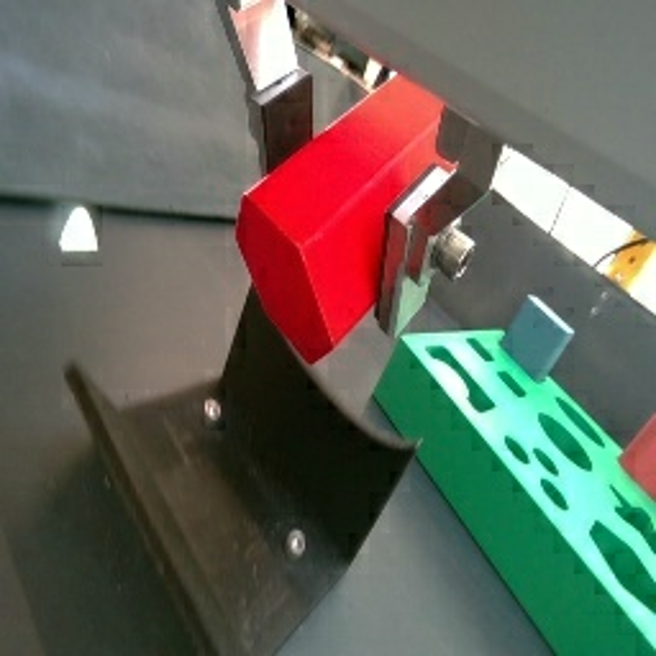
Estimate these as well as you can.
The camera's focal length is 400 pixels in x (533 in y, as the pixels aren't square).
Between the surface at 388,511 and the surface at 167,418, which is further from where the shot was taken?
surface at 388,511

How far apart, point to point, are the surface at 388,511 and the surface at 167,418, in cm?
14.8

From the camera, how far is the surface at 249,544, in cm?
19.5

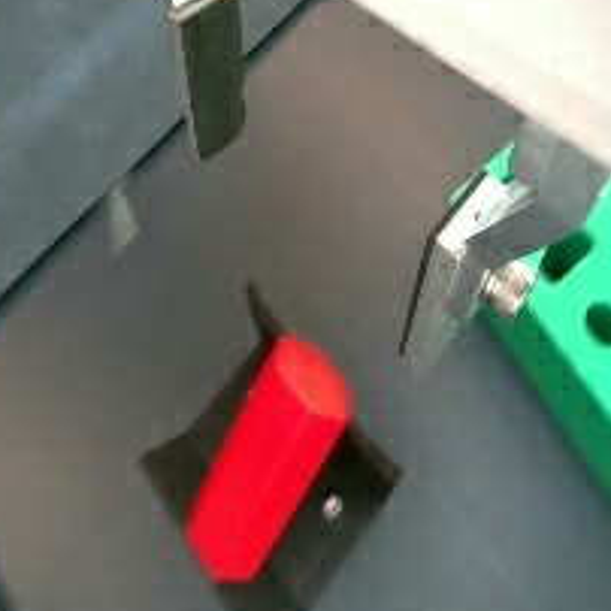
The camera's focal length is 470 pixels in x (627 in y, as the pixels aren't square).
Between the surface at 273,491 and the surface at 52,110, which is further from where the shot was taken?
surface at 52,110

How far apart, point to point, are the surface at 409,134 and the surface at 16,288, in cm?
33.9

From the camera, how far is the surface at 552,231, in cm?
10.4

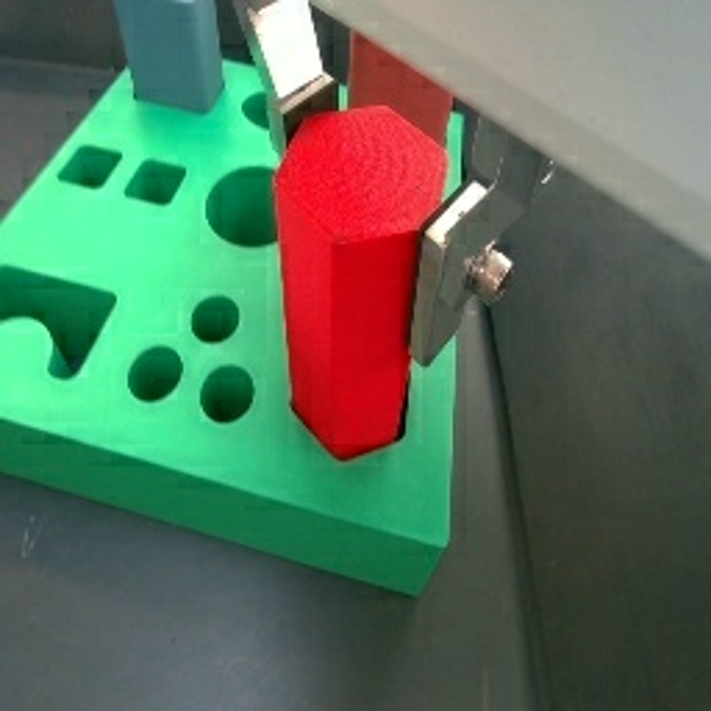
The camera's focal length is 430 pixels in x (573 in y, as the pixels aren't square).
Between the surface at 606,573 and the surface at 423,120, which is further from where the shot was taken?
surface at 423,120

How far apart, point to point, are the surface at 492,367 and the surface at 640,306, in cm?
8.0

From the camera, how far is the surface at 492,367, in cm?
26.2

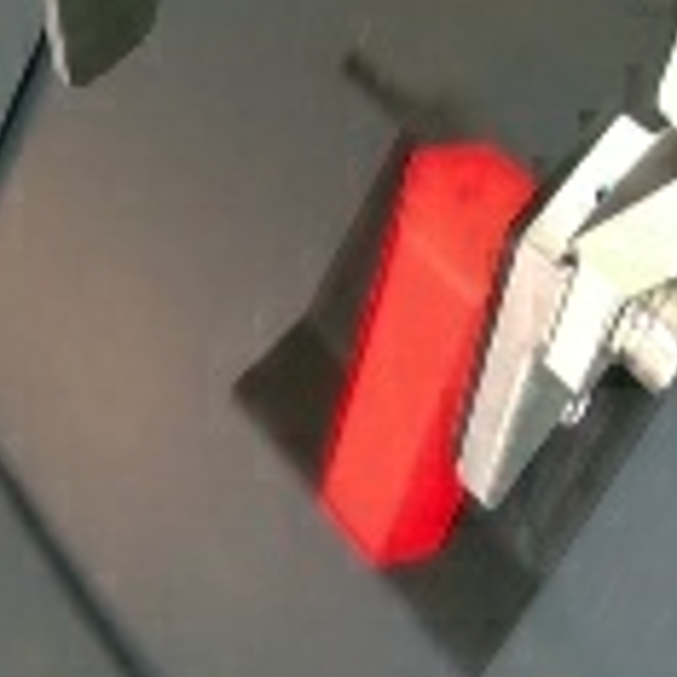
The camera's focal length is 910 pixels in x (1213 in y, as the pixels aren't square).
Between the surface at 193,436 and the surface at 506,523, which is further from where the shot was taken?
surface at 193,436

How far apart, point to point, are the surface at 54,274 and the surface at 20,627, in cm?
12.6

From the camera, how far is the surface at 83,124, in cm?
41.9

